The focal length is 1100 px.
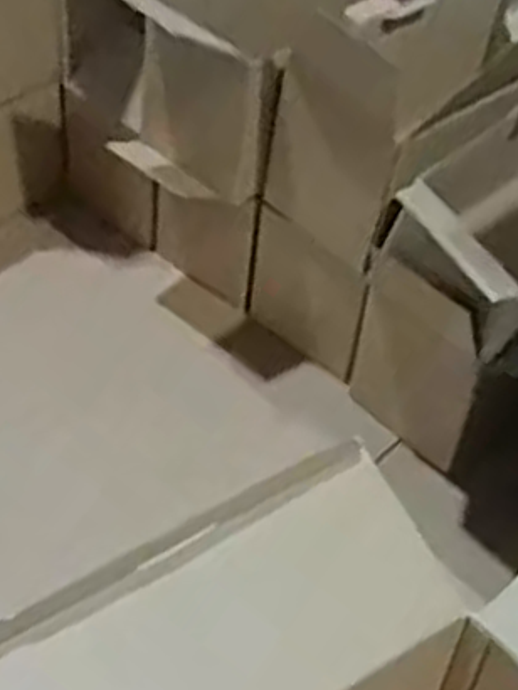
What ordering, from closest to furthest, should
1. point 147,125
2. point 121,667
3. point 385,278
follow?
point 121,667 → point 385,278 → point 147,125

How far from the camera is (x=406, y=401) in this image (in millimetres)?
683

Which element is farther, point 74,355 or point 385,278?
point 74,355

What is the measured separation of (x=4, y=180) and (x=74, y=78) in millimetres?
90

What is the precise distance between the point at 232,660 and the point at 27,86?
487 mm

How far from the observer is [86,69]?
82.2cm

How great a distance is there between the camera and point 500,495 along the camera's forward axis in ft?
2.169

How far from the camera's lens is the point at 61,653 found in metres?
0.422

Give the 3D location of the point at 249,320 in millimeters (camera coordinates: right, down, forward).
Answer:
(-7, -16, 782)

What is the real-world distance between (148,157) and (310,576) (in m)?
0.348

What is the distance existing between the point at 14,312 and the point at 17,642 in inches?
15.08

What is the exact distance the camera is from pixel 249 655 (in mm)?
443

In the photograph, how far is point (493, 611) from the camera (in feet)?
1.632

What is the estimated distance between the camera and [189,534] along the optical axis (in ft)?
1.515

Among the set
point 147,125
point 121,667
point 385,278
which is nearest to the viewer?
point 121,667

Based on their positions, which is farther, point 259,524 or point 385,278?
point 385,278

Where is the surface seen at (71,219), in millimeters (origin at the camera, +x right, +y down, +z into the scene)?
(-146, -96, 872)

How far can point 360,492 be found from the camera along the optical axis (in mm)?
494

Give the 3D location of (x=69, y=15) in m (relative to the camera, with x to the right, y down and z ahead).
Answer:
(-0.131, -0.224, 0.790)

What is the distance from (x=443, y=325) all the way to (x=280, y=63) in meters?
0.173

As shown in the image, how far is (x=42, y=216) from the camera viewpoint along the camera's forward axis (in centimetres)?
85.6

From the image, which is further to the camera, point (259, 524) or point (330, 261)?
point (330, 261)

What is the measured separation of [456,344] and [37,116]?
0.360 m
